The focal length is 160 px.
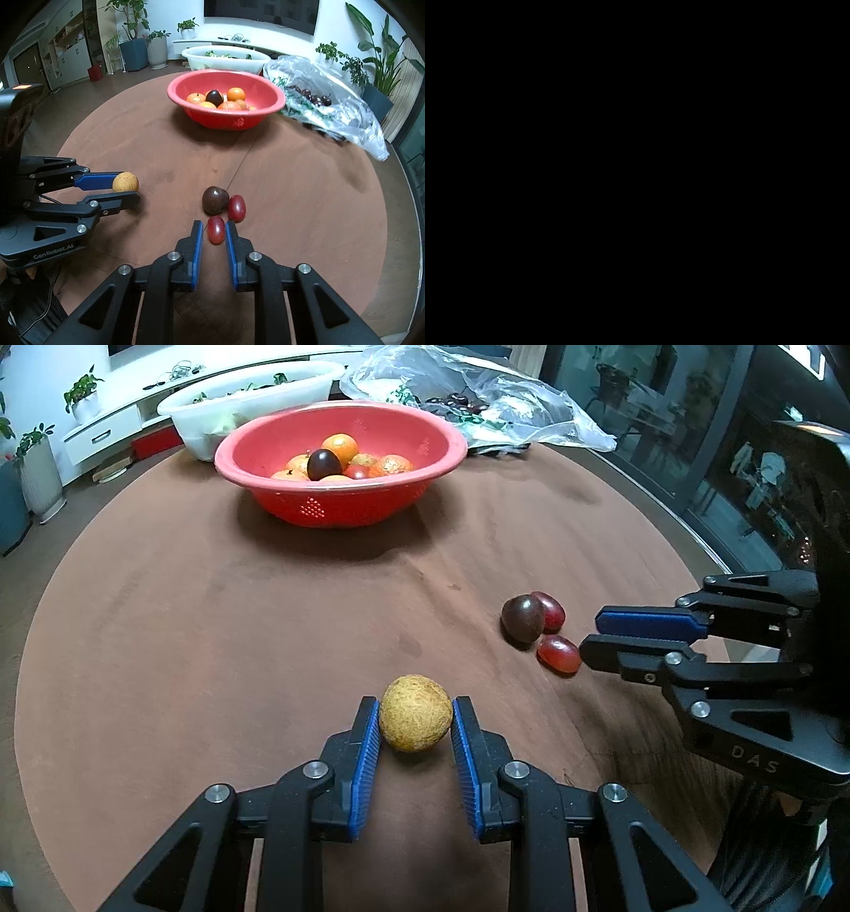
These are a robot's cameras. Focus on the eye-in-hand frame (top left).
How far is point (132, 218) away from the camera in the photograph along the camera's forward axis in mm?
164

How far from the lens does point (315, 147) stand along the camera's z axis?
239 mm

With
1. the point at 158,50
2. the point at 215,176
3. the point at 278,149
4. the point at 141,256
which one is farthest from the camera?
the point at 158,50

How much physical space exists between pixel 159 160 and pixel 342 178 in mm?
285

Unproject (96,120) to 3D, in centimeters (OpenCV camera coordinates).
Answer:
(-26.5, -14.4, 28.0)

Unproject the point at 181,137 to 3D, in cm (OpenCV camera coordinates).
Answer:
(-4.8, -6.9, 23.5)

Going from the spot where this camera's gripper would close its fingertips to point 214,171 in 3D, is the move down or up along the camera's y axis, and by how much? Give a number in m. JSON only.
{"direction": "up", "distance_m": 0.052}

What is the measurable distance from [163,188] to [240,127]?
138 mm

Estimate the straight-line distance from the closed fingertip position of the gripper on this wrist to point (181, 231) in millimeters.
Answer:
46

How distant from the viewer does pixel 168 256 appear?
76 millimetres

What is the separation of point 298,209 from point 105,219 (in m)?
0.231

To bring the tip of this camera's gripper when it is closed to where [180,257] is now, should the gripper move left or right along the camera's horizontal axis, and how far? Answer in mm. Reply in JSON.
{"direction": "left", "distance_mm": 18}

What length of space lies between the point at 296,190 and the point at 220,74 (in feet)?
0.897

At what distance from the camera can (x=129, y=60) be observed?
164.5 cm

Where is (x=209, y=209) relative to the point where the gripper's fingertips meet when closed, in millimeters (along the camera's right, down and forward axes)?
(-4, -11, 30)

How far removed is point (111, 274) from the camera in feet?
0.190

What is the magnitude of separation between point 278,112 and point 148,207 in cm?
29.5

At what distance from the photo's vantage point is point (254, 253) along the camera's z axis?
0.078 meters

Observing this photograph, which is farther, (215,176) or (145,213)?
(215,176)

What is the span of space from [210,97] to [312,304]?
27.7cm

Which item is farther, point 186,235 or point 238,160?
point 238,160

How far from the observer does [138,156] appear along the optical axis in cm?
21.5

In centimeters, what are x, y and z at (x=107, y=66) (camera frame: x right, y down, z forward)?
(-183.1, -202.7, 181.1)

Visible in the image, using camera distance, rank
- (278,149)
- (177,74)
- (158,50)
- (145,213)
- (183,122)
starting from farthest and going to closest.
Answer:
(158,50), (177,74), (183,122), (278,149), (145,213)

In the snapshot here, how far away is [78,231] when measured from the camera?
0.076m

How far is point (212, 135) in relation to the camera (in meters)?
0.240

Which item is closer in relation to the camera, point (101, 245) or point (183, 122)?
point (101, 245)
